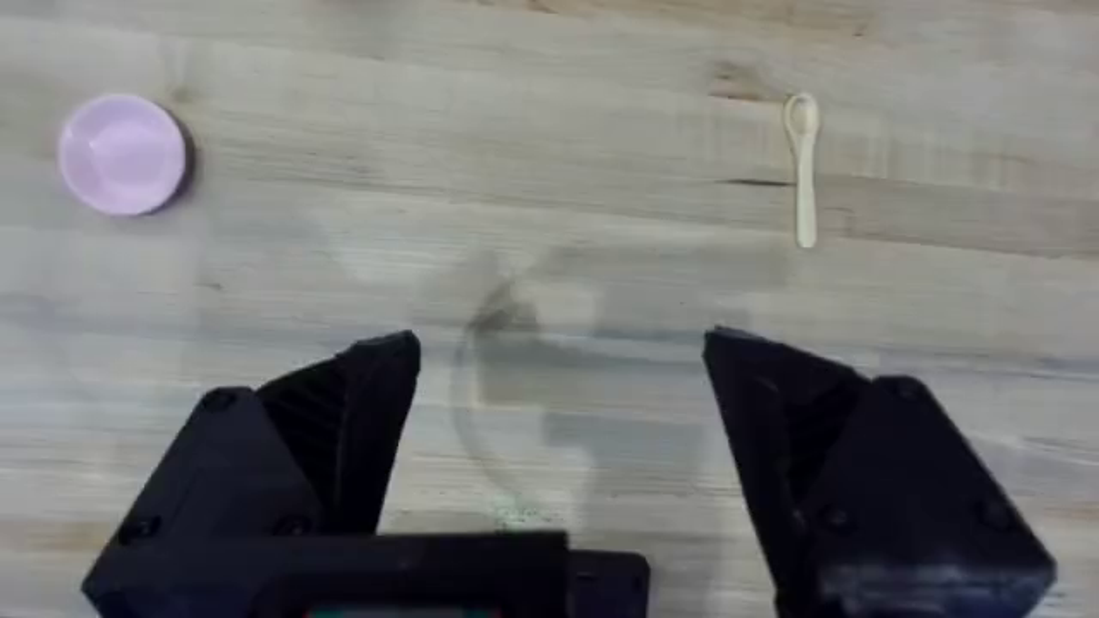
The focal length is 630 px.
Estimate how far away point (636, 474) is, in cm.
45.5
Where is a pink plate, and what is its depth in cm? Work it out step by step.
Position in the image: (119, 155)
Edge pixels: (125, 95), (125, 215)
Span in the image = 215 - 95 = 120 px
Physical span ≈ 7.9 cm
Distance from the camera = focal length × physical span / span in the image = 630 × 7.9 / 120 = 41.5 cm
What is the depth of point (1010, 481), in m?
0.479
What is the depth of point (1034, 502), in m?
0.480
